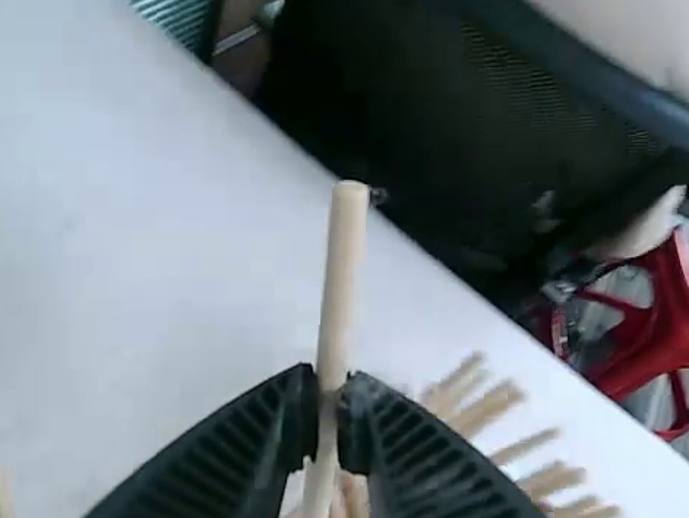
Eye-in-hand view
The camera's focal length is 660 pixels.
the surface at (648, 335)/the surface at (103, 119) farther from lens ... the surface at (648, 335)
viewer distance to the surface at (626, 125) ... 0.511 meters
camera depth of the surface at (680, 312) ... 1.196 meters
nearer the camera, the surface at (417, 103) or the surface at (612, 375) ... the surface at (417, 103)
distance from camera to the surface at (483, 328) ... 0.501 meters
